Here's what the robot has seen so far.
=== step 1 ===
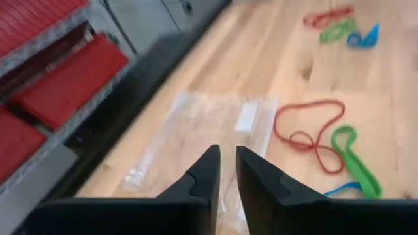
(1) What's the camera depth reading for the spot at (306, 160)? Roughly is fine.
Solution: ~20 cm.
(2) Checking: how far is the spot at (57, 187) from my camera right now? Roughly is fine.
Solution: ~25 cm.
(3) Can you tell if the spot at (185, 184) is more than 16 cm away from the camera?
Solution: No.
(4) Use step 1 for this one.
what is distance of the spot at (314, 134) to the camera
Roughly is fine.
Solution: ~21 cm.
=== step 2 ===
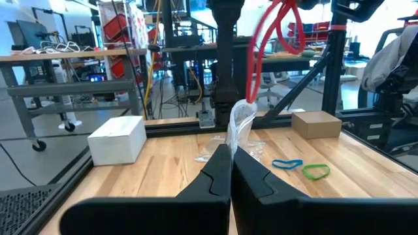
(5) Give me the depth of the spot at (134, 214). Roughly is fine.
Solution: ~3 cm.
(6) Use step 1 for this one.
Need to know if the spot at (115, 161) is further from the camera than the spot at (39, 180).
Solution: No.
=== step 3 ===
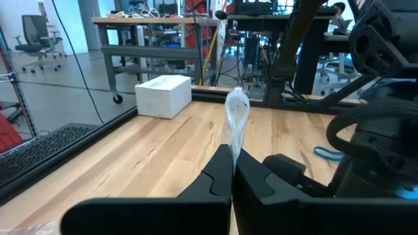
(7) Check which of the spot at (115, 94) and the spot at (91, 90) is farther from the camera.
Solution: The spot at (91, 90).
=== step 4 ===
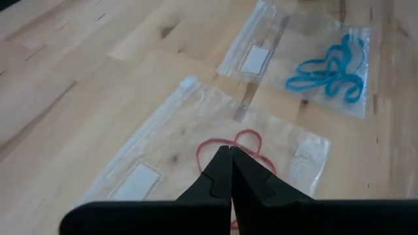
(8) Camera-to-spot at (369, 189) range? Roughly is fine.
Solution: ~17 cm.
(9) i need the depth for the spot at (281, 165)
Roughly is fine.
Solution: ~18 cm.
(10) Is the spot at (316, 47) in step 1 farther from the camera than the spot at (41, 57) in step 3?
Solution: No.
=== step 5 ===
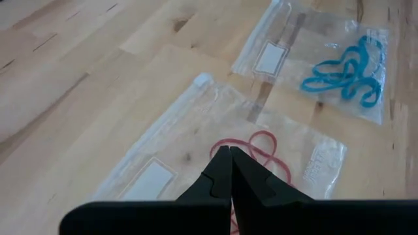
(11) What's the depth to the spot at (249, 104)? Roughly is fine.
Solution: ~21 cm.
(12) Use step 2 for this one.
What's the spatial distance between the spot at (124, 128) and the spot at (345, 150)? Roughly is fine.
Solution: ~58 cm.
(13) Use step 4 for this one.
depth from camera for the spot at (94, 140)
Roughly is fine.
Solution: ~19 cm.
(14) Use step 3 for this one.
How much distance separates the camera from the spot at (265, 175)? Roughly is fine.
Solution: ~7 cm.
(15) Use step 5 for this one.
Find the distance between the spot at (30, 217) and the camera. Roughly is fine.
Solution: ~15 cm.
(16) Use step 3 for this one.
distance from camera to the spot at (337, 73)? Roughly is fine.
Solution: ~301 cm.
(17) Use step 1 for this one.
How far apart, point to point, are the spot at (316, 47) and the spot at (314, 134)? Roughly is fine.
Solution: ~15 cm.
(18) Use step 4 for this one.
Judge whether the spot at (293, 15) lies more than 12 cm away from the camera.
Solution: Yes.
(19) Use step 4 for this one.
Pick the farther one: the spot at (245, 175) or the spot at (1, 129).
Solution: The spot at (1, 129).
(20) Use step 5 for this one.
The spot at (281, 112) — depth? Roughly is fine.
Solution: ~21 cm.
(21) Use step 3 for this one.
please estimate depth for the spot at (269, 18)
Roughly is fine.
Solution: ~90 cm.
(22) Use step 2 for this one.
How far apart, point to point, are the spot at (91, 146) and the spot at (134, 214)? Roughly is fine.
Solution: ~57 cm.
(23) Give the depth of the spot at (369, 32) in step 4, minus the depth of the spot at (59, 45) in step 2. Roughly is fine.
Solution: -181 cm.
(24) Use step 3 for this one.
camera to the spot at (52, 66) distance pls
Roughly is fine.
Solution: ~465 cm.
